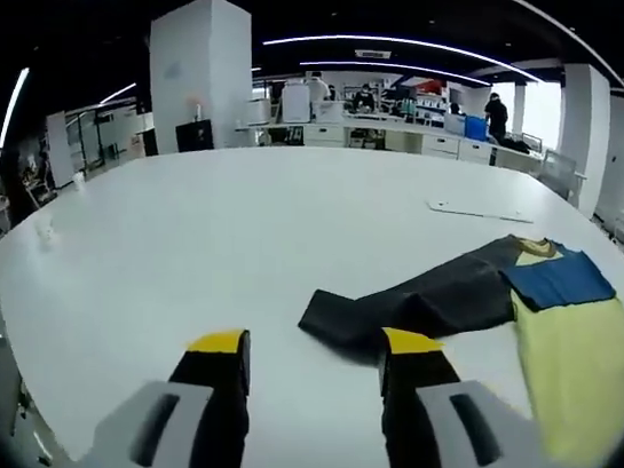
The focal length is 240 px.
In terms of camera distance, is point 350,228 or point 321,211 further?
point 321,211

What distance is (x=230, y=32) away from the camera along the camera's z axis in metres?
2.03

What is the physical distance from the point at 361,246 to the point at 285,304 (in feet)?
0.49

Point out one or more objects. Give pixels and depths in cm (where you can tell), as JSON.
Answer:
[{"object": "garment", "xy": [575, 350]}, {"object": "thin white strip", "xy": [482, 211], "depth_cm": 45.7}, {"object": "bare white desk", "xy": [163, 247], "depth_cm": 35.3}, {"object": "white pillar", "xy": [200, 77], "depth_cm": 196.7}, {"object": "dark sleeve", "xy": [416, 304], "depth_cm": 21.0}]

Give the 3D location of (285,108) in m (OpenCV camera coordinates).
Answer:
(-0.259, -1.239, 2.147)

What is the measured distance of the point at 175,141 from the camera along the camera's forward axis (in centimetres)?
231.4

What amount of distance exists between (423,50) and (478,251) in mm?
6597

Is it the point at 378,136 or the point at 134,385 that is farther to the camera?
the point at 378,136

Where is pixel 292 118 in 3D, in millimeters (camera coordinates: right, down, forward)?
(-193, -1149, 2210)

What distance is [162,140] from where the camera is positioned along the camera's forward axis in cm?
233.2

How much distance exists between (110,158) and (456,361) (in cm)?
649.6

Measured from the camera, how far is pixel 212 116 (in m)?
2.17

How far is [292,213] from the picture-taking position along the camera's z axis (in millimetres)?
448

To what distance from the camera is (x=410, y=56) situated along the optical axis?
15.918 feet

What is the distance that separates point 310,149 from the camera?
0.98 meters

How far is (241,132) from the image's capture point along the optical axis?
257.4cm

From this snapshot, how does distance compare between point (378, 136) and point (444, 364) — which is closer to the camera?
point (444, 364)

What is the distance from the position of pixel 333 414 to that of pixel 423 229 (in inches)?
13.16
